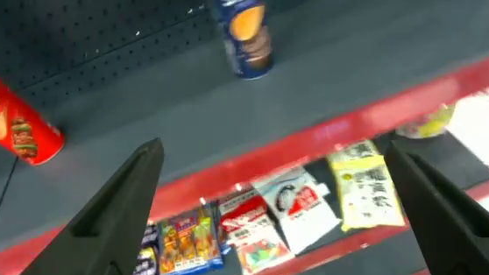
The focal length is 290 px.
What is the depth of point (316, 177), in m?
0.780
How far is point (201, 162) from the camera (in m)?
0.354
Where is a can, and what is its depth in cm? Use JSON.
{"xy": [240, 17], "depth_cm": 35.8}
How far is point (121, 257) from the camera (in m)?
0.086
